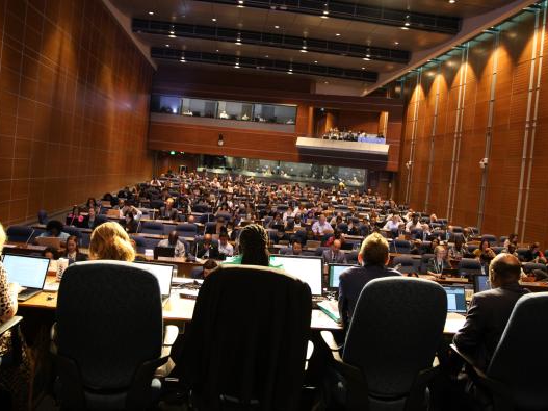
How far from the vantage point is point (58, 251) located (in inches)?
290

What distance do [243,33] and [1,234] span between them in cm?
2252

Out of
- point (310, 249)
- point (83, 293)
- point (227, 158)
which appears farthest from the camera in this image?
point (227, 158)

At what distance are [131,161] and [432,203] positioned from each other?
49.5 ft

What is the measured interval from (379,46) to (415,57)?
1957mm

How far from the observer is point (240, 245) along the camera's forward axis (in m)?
3.46

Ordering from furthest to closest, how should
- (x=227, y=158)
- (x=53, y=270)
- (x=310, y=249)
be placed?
(x=227, y=158), (x=310, y=249), (x=53, y=270)

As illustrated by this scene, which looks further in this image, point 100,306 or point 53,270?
point 53,270

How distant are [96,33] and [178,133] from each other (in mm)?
14978

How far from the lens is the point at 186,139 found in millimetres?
33807

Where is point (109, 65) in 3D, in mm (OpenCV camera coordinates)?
(-6348, -5424, 21072)

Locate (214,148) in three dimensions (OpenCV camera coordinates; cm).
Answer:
(-370, -357, 3403)

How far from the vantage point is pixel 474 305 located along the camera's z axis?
12.0 feet

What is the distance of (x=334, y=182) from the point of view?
36.9m

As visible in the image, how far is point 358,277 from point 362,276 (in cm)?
3

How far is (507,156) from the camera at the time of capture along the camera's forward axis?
61.8 feet

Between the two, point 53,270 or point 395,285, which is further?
point 53,270

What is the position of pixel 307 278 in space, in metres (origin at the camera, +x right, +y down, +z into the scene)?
(0.34, 0.73, 5.51)

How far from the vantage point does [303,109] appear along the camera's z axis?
33.8 metres

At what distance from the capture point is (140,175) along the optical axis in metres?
31.1

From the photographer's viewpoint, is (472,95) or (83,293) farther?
(472,95)

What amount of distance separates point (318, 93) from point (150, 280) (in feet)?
109

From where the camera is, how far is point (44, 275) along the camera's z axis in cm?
497
